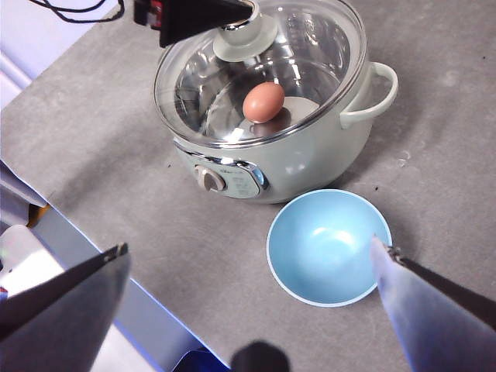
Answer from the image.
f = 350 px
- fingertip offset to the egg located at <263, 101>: 1.2 cm right / 1.4 cm up / 31.3 cm forward
